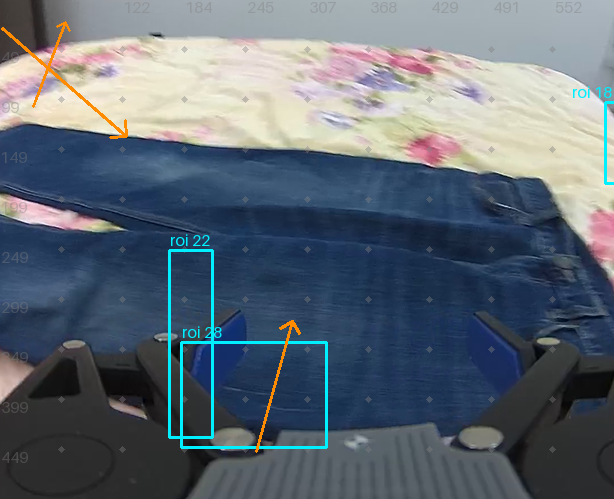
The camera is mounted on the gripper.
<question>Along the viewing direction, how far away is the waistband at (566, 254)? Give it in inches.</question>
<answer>15.6 inches</answer>
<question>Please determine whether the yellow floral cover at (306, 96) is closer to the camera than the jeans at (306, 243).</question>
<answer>no</answer>
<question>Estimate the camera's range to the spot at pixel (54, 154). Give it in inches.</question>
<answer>23.2 inches</answer>
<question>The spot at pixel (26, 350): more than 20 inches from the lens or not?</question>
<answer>no</answer>
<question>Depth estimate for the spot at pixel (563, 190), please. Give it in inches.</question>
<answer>20.6 inches</answer>
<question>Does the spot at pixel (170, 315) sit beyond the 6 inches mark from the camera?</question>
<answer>yes</answer>
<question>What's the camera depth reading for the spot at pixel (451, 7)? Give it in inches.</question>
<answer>68.5 inches</answer>
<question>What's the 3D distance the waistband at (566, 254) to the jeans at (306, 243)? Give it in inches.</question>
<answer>11.0 inches</answer>
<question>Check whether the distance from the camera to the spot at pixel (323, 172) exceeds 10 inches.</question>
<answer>yes</answer>
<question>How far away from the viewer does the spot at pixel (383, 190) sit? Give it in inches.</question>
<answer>20.5 inches</answer>
